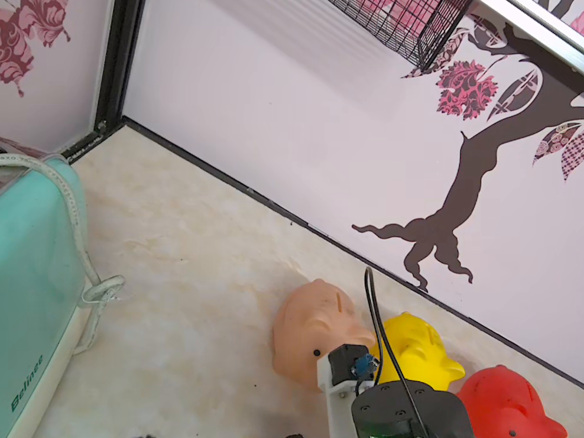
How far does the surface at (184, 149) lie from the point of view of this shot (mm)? Roughly 714 millimetres
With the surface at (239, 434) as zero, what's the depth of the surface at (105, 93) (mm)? Roughly 250 millimetres
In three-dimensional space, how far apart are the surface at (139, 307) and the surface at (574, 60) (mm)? Roughly 607 millimetres
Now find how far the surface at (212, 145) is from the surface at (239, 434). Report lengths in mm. Roughly 452 millimetres
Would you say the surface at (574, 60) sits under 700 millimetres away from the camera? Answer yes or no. Yes
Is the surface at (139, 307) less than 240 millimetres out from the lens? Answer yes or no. No
